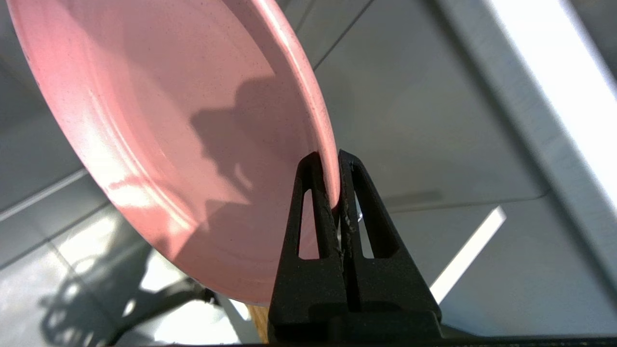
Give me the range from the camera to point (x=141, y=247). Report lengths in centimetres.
88.4 cm.
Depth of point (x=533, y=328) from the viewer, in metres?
0.543 m.
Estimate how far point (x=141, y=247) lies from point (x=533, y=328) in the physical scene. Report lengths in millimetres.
931 mm.
